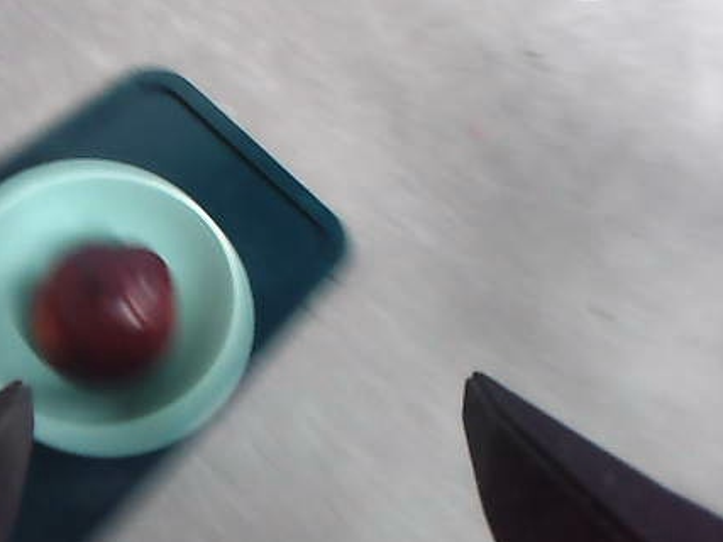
lateral correction for the bowl located at <207, 232>:
left
the plum located at <105, 309> side relative to gripper (left/right):
left
